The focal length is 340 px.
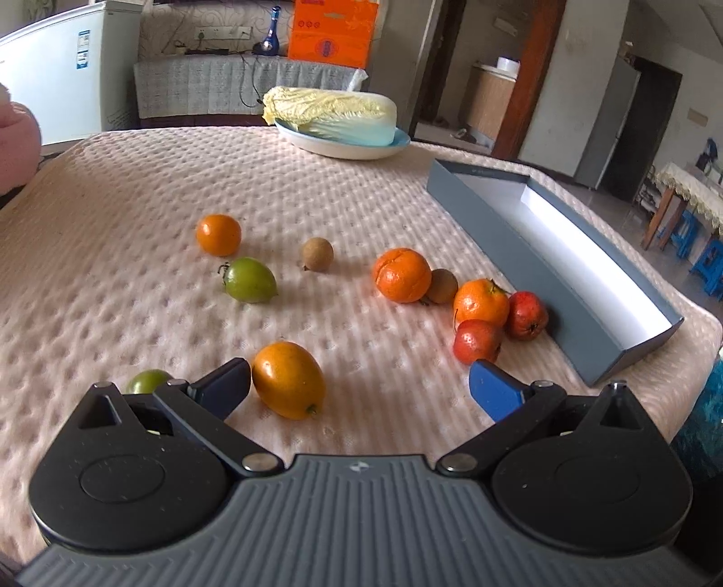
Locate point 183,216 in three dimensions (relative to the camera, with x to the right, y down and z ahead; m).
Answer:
(-0.154, -0.058, 0.262)

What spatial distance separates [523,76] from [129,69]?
2.783 metres

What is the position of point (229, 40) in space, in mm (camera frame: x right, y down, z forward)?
(-778, -1448, 1516)

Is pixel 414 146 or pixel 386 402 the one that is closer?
pixel 386 402

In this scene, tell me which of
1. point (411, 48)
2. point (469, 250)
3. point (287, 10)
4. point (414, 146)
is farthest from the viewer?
point (411, 48)

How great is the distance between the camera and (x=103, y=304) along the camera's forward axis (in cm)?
17.1

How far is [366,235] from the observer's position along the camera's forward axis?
0.292 metres

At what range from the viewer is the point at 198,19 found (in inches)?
53.44

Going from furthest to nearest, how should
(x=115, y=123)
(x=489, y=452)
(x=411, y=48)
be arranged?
(x=411, y=48) > (x=115, y=123) > (x=489, y=452)

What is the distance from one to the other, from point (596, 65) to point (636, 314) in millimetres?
3068

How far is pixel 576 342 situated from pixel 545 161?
3023 millimetres

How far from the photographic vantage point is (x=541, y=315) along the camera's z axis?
208 millimetres

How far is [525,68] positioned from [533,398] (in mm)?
2952

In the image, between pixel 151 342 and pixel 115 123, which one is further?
pixel 115 123

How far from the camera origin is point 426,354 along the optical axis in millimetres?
199

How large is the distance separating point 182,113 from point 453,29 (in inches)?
110.72

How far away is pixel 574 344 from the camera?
8.20 inches

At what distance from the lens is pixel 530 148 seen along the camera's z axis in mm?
2453

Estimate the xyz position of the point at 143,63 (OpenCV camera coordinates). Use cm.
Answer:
(-109.1, -110.5, 115.8)

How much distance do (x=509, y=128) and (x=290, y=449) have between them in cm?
295.5

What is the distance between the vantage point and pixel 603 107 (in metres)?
2.227

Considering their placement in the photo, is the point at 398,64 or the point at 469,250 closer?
the point at 469,250

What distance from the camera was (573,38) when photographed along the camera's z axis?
1743 millimetres
